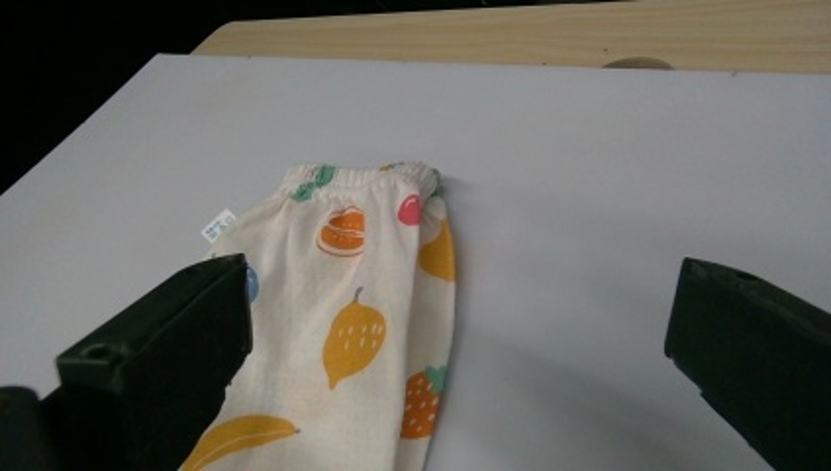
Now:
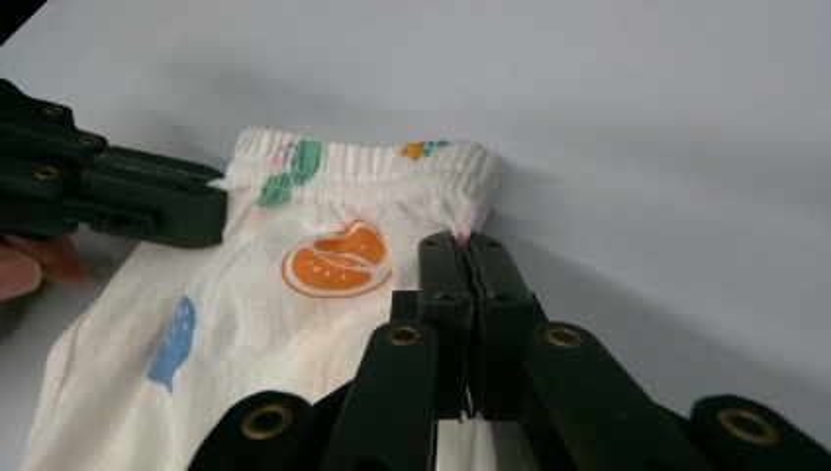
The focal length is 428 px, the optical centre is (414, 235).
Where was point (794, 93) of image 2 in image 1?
[613, 133]
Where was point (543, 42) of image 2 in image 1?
[482, 109]
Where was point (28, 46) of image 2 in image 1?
[104, 121]
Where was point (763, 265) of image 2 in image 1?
[590, 222]
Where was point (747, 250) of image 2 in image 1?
[583, 215]
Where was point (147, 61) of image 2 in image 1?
[207, 129]
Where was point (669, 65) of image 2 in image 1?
[552, 120]
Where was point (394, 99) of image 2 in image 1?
[390, 146]
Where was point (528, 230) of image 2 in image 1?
[470, 216]
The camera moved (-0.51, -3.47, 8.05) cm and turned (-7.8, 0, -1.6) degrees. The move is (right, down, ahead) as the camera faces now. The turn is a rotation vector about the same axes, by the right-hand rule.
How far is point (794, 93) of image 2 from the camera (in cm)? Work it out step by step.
Match in image 1: (613, 133)
Lens distortion: small
With the camera's turn undone = (613, 133) rotated by (7.8, 0, 1.6) degrees = (625, 75)
Shift in x = 625 − 794 = -169 px
Pixels from centre = 625 − 414 = 211 px
Depth = (focal length × move right − pixels from centre × move ahead) / shift = (428 × (-0.51) − 211 × 8.05) / (-169) = (-218.28 − 1698.55) / (-169) = -1916.83 / (-169) = 11.3 cm
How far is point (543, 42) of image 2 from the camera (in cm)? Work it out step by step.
Match in image 1: (482, 109)
Lens distortion: small
With the camera's turn undone = (482, 109) rotated by (7.8, 0, 1.6) degrees = (490, 45)
Shift in x = 490 − 543 = -53 px
Pixels from centre = 490 − 414 = 76 px
Depth = (focal length × move right − pixels from centre × move ahead) / shift = (428 × (-0.51) − 76 × 8.05) / (-53) = (-218.28 − 611.8) / (-53) = -830.08 / (-53) = 15.7 cm
